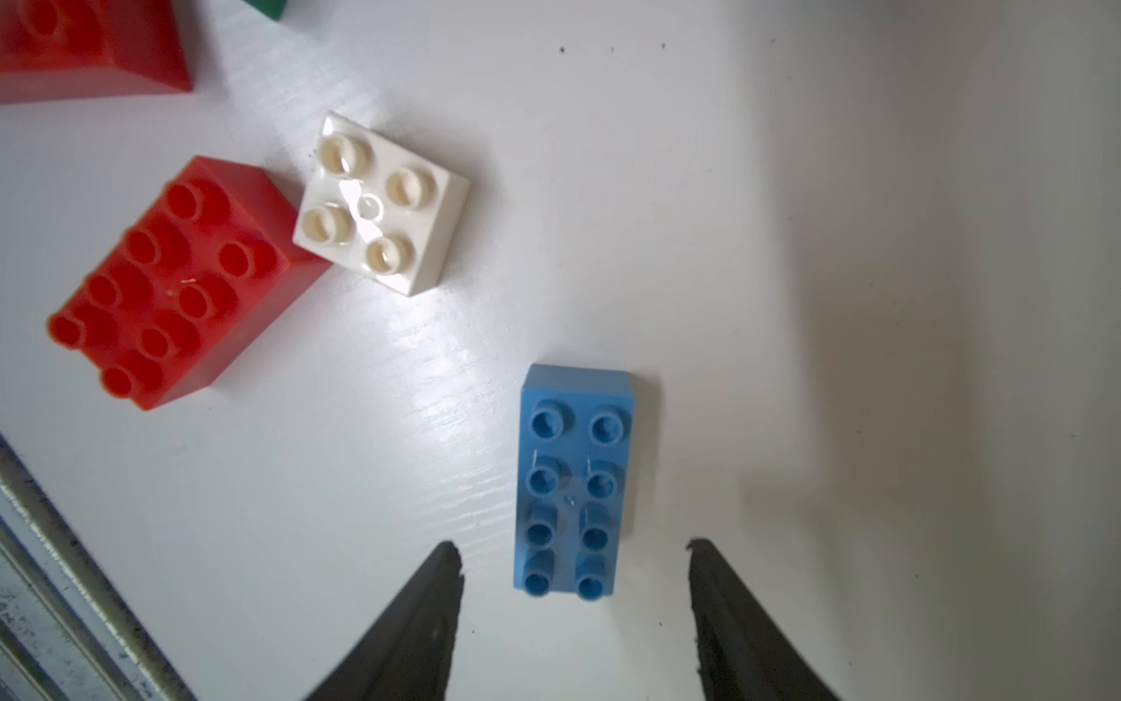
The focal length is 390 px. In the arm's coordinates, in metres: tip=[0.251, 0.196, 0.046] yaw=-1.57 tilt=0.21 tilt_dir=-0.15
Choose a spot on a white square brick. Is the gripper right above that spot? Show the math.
White square brick: at (381, 202)
Spot straight below the gripper: (562, 514)
Offset right in the image ≈ -0.045 m
Offset up in the image ≈ 0.081 m
Image right, in the arm's axes = (cos(yaw), sin(yaw)) = (cos(-1.57), sin(-1.57)) = (0.001, -1.000)
Image up, in the arm's axes = (-sin(yaw), cos(yaw)) = (1.000, 0.001)
Move = offset right * image right + offset up * image up = -0.045 * (0.001, -1.000) + 0.081 * (1.000, 0.001) = (0.081, 0.045) m
Goal = tip + move = (0.251, 0.196) + (0.081, 0.045) = (0.332, 0.241) m
Length of the move = sqrt(0.081^2 + 0.045^2) = 0.093 m
Lined up (within 0.02 m)? 0.093 >= 0.02, so no
